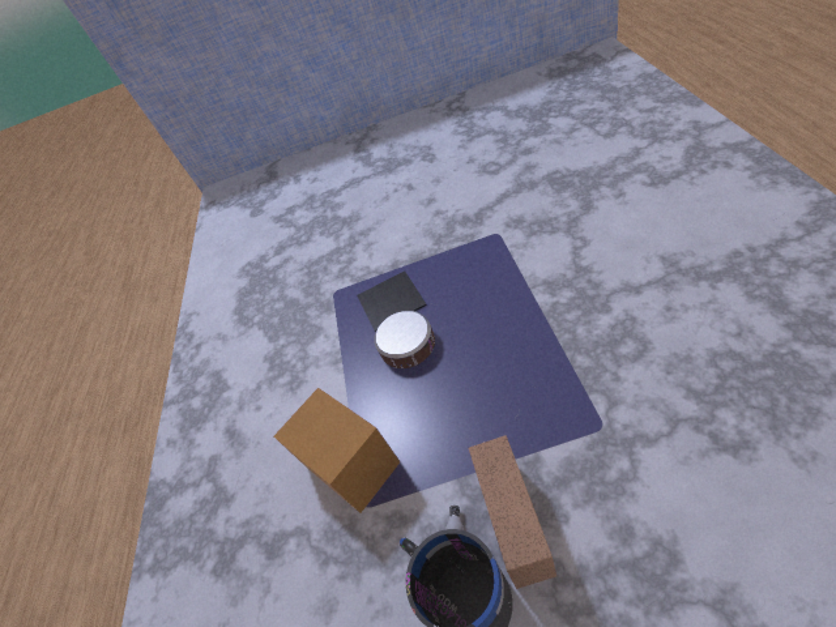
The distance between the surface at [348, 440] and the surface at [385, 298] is 30.5 cm.
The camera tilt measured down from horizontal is 47°.
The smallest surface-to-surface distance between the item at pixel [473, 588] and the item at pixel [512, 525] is 0.6 cm.
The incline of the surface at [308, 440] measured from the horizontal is 0°.
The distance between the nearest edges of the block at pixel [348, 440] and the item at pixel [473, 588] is 8.7 cm.
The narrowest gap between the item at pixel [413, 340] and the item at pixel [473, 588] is 24.7 cm.
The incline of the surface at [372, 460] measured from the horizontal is 90°.
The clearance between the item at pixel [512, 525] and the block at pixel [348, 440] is 10.2 cm.
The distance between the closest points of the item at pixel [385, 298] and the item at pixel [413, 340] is 1.3 cm.
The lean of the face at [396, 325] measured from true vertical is 90°.
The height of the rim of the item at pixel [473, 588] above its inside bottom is 9.2 cm.
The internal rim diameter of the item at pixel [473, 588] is 7.4 cm.
